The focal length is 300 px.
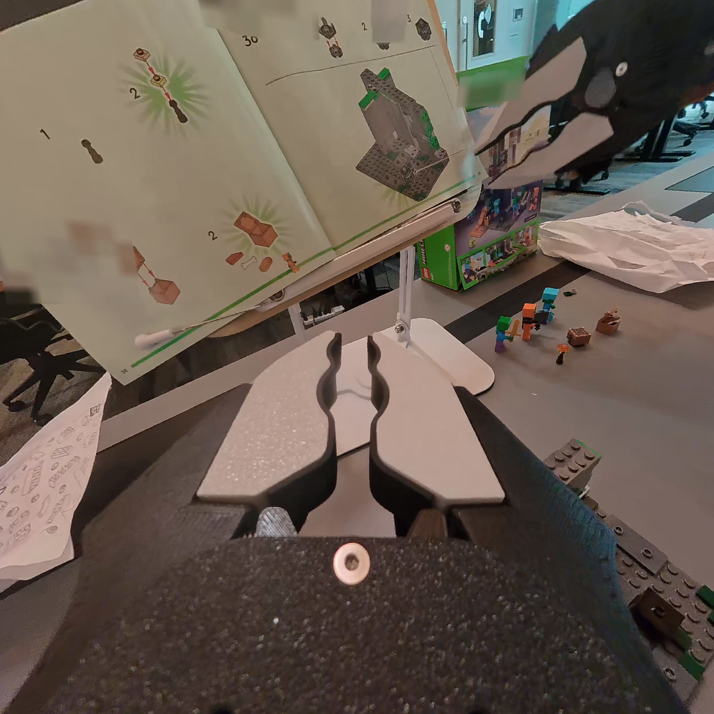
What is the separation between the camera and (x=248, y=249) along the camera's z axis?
0.20 meters

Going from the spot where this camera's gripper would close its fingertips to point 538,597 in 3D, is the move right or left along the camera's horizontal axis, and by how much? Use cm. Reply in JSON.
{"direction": "right", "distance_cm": 2.9}

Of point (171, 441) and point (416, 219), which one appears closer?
point (416, 219)

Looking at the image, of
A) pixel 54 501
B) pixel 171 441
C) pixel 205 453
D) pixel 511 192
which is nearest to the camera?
pixel 205 453

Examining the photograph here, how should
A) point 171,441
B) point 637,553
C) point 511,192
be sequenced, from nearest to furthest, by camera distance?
1. point 637,553
2. point 171,441
3. point 511,192

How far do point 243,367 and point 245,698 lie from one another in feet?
1.44

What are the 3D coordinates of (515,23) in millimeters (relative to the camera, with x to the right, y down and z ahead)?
(2263, -4761, 4274)

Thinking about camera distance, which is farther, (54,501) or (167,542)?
(54,501)

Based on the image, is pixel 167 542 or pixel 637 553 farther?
pixel 637 553

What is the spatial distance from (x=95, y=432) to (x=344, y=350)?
0.928 ft

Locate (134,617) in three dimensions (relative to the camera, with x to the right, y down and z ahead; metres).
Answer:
(-0.032, 0.037, 0.043)

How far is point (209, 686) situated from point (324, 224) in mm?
241

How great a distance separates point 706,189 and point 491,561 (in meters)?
0.99

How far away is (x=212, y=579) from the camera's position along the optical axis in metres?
0.05

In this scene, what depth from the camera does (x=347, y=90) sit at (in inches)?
9.15

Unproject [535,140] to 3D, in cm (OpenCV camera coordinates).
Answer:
(26.3, -31.8, 44.0)

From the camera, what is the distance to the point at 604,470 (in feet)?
0.79

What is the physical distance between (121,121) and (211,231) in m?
0.07

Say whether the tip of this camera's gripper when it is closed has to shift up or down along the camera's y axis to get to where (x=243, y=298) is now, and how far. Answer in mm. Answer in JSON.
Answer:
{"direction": "up", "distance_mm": 31}

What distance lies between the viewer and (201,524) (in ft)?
0.19

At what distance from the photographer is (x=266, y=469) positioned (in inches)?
2.67

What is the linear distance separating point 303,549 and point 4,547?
350mm

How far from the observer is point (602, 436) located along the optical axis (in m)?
0.26

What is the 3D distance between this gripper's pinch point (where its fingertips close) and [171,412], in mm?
366

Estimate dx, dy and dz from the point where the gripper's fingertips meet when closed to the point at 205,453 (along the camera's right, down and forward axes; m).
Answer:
(-0.035, 0.032, -0.072)

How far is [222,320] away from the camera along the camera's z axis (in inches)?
8.01

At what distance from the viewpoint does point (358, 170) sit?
0.24 metres
